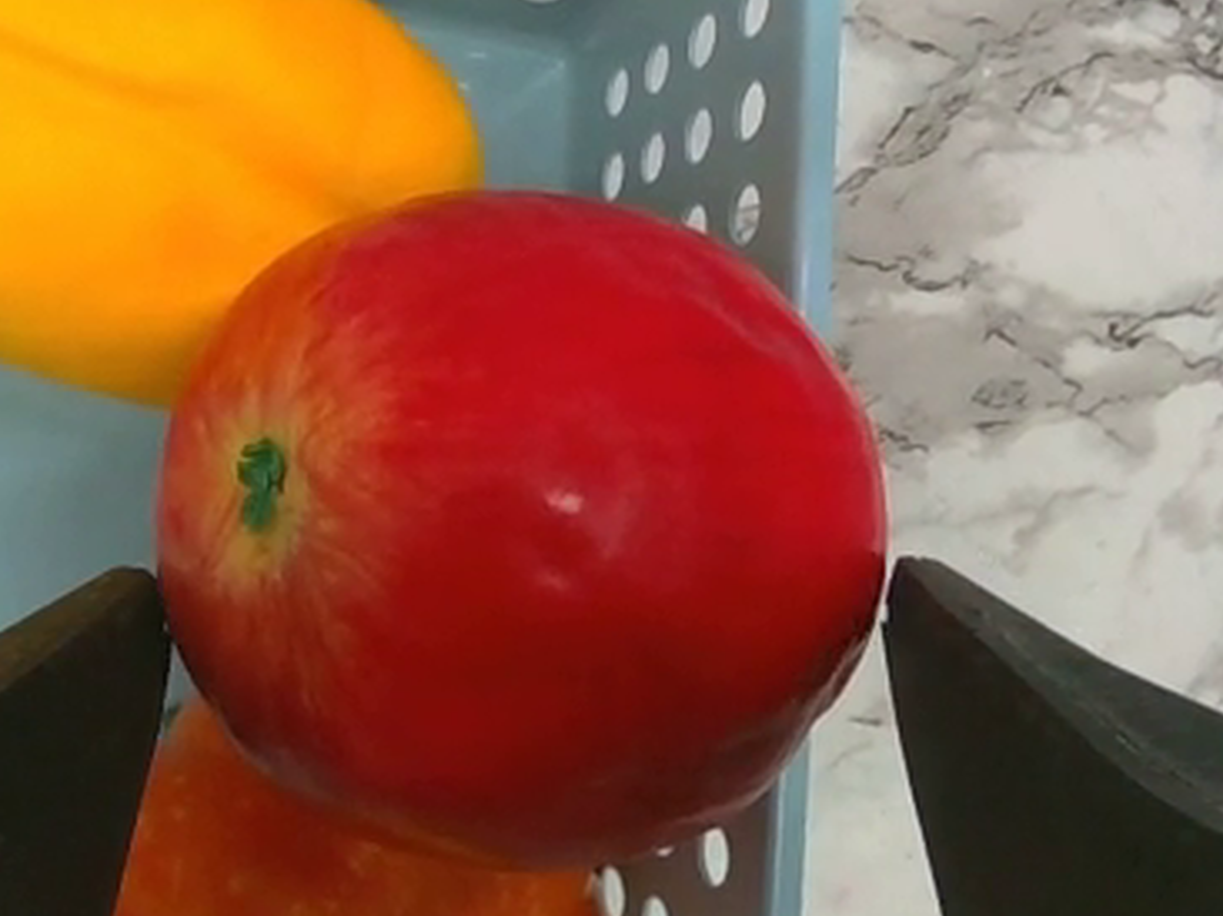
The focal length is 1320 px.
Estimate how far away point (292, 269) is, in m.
0.14
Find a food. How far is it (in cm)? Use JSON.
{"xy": [522, 493], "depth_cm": 11.6}
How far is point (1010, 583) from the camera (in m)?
0.28
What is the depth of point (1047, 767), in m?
0.10
